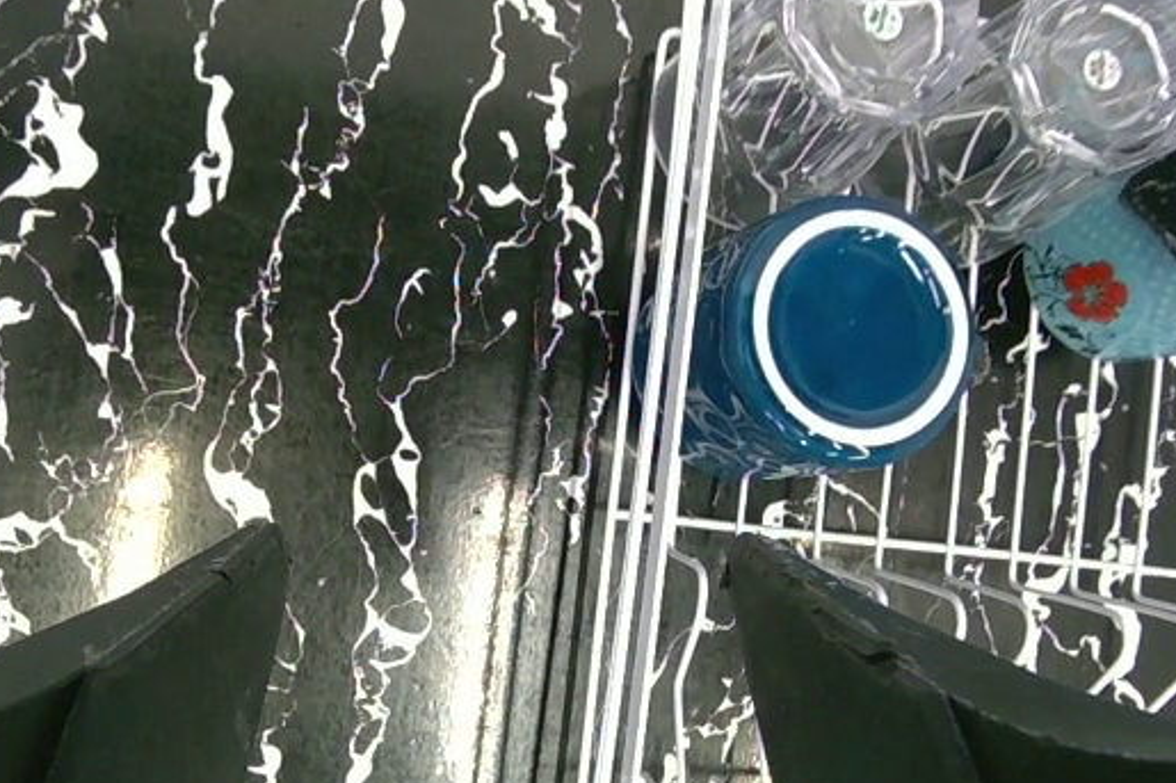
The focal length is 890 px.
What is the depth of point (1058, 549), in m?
0.395
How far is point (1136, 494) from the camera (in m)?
0.403
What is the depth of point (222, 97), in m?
0.326
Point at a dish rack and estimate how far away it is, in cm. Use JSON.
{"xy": [1058, 528], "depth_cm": 39.5}
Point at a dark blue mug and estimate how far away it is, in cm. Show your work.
Pixel: (834, 334)
Edge pixels: (828, 199), (828, 469)
Size in the image = 469 − 199 = 270 px
Actual size ≈ 7.9 cm
Distance from the camera = focal length × actual size ÷ size in the image = 890 × 7.9 ÷ 270 = 26.0 cm
